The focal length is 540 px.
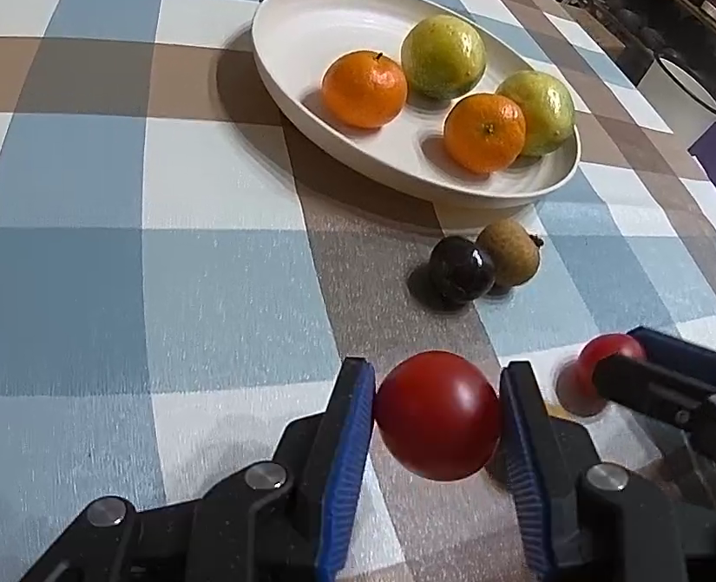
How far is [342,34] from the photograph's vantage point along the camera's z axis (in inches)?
14.13

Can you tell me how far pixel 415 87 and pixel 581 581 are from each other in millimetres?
327

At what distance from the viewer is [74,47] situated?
269 mm

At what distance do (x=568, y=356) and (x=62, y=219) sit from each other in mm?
255

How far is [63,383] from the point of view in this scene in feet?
0.570

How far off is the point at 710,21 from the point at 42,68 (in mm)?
1869

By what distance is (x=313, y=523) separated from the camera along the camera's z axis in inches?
2.94

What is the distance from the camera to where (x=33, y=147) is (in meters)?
0.222

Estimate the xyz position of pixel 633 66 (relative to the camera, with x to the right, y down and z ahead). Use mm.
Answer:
(948, -779, 1563)

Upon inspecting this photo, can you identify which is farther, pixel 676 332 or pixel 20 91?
pixel 676 332

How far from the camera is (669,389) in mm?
155

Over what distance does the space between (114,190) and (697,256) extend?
0.411 meters

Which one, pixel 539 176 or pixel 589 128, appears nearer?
pixel 539 176

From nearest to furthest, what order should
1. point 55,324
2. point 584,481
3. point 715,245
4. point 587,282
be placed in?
point 584,481 < point 55,324 < point 587,282 < point 715,245

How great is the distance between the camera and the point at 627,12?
63.28 inches

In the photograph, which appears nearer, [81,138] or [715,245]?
[81,138]

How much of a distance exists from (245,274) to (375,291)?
6.0 cm

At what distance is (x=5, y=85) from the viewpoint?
0.235 meters

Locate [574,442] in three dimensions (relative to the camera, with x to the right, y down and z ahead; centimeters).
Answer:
(3.8, 2.8, 8.9)

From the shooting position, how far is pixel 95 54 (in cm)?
27.3

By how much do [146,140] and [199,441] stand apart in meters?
0.155

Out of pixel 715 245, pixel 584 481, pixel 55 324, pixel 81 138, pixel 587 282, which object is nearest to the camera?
pixel 584 481

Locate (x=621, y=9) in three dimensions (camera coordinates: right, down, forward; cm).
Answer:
(97.4, -105.7, 163.0)
